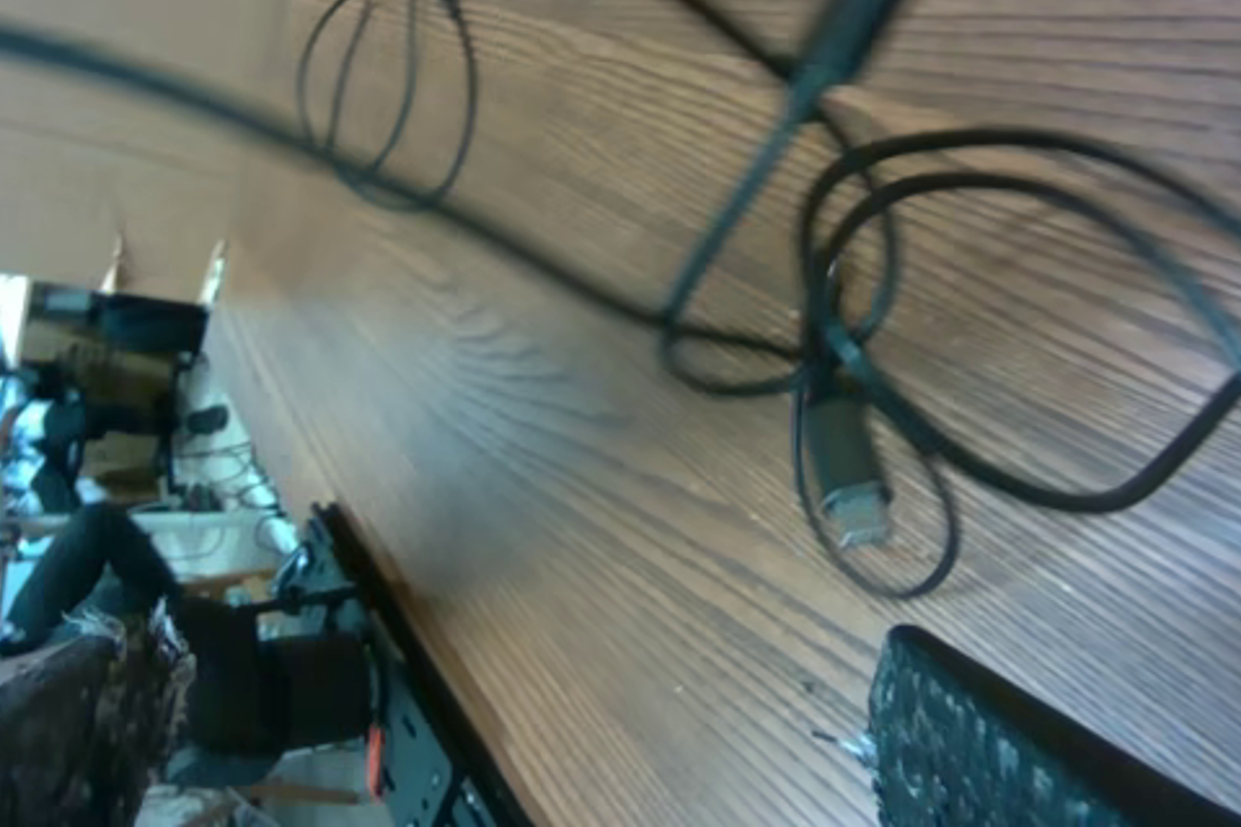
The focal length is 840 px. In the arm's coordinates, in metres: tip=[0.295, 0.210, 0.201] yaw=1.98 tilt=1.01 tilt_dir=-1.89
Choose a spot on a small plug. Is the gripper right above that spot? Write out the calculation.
Small plug: pixel (841, 453)
Going straight down, the gripper lands at: (1132, 572)
Gap right in the image ≈ -0.087 m
Gap up in the image ≈ 0.036 m
Image right, in the arm's axes = (cos(yaw), sin(yaw)) = (cos(1.98), sin(1.98)) = (-0.398, 0.917)
Image up, in the arm's axes = (-sin(yaw), cos(yaw)) = (-0.917, -0.398)
Move = gap right · image right + gap up · image up = -0.087 · (-0.398, 0.917) + 0.036 · (-0.917, -0.398) = (0.002, -0.094) m
Target = tip + move = (0.295, 0.210) + (0.002, -0.094) = (0.297, 0.116) m
Distance to move = √(0.002² + (-0.094)²) = 0.094 m
Lined up (within 0.02 m)? 0.094 ≥ 0.02, so no
